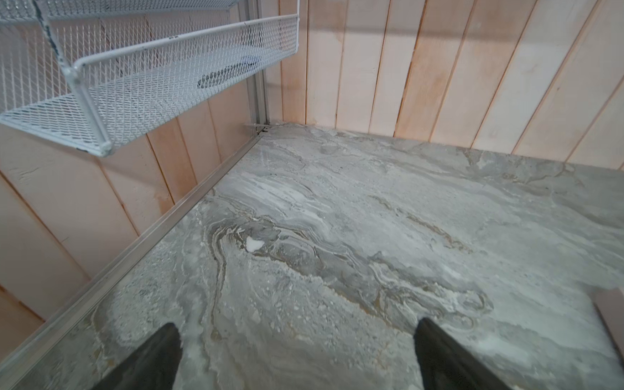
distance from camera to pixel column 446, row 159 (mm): 402
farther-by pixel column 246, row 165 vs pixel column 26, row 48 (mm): 206
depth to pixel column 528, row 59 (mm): 383
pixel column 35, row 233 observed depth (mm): 208
